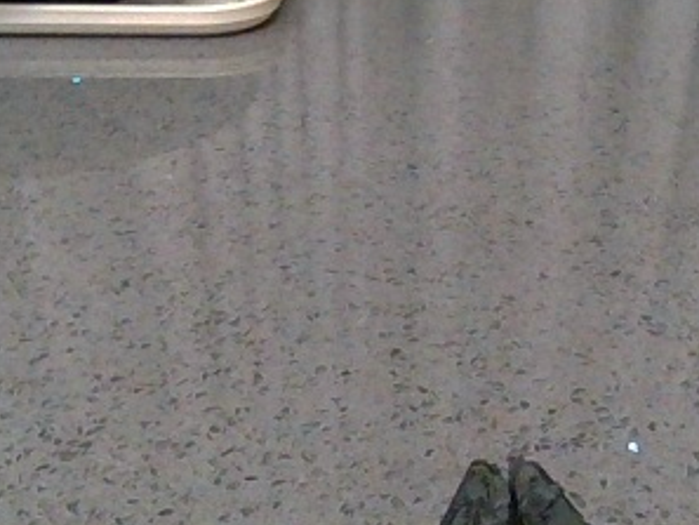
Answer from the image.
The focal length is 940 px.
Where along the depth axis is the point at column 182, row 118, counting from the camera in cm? 33.6 centimeters
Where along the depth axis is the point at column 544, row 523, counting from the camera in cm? 8.5 centimeters
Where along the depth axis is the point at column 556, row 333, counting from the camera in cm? 21.1 centimeters
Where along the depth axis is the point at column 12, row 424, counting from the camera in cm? 18.6 centimeters
